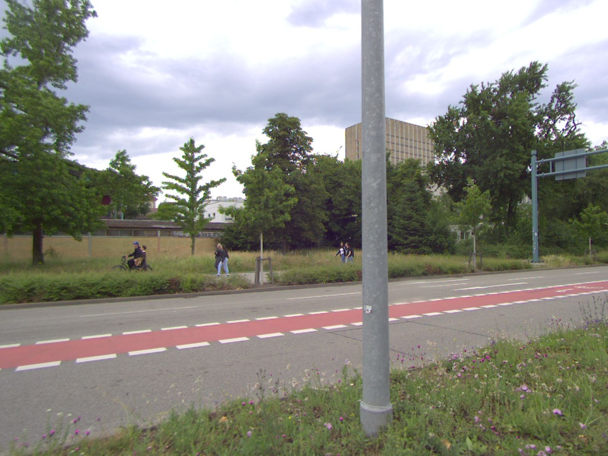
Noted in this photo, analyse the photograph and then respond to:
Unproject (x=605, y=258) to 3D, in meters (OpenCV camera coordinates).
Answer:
(24.27, 2.35, 30.59)

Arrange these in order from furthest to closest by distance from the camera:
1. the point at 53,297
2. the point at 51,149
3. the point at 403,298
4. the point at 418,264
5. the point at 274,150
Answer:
the point at 274,150
the point at 51,149
the point at 418,264
the point at 53,297
the point at 403,298

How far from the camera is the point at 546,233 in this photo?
39.2 meters

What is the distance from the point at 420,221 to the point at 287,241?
12880 mm

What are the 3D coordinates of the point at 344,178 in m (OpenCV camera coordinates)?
(3.94, -4.51, 37.18)

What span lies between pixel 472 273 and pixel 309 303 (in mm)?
13297

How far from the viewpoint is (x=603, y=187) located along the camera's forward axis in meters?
46.9

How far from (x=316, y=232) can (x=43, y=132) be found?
746 inches

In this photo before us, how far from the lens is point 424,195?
42.8 meters

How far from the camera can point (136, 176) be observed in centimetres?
2325

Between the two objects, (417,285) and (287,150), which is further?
(287,150)

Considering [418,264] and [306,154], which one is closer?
[418,264]

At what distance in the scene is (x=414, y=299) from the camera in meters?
11.1

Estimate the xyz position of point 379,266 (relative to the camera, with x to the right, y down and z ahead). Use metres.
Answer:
(0.57, 0.28, 2.92)

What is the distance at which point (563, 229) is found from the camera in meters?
39.1

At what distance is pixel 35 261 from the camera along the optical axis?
19.9 meters

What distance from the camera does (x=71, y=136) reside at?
68.9ft

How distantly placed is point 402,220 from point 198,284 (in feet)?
79.1

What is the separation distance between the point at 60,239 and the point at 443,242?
3128 cm

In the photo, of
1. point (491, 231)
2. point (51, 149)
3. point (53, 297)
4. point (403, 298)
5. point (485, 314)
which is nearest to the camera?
point (485, 314)

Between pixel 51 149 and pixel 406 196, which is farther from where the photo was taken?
pixel 406 196

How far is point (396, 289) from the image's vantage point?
1391 centimetres

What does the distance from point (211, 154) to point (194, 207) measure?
12.0 ft
